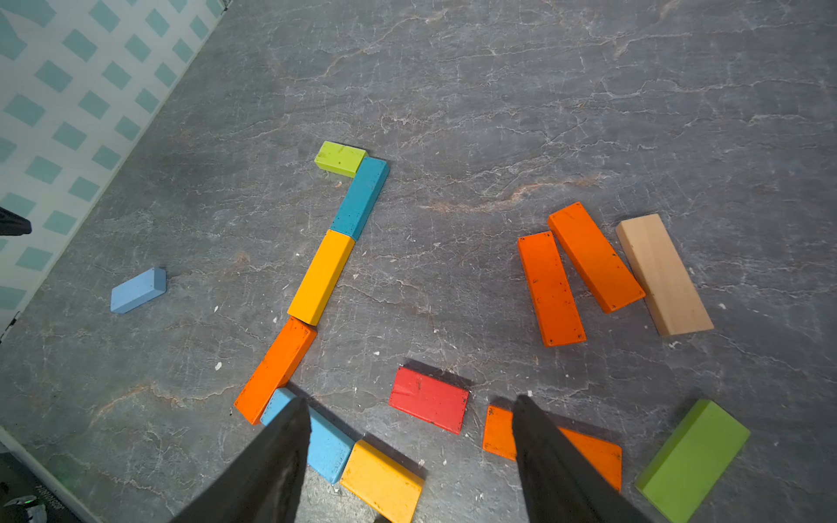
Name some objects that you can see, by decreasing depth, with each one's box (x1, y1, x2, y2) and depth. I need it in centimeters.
- lime green block: [315, 141, 366, 178]; 34.9 cm
- light blue wooden block: [111, 268, 167, 313]; 34.5 cm
- light blue wooden block: [330, 157, 389, 242]; 31.4 cm
- yellow wooden block: [288, 230, 355, 326]; 29.0 cm
- orange wooden block: [235, 316, 316, 425]; 28.1 cm
- light blue wooden block: [261, 388, 355, 485]; 24.1 cm
- orange wooden block: [548, 202, 646, 313]; 23.5 cm
- orange wooden block: [517, 232, 586, 347]; 23.5 cm
- red wooden block: [389, 367, 469, 435]; 23.4 cm
- yellow wooden block: [340, 440, 424, 523]; 22.4 cm
- natural wood block: [616, 214, 714, 336]; 22.1 cm
- orange wooden block: [483, 406, 622, 492]; 20.0 cm
- lime green block: [636, 399, 750, 523]; 18.9 cm

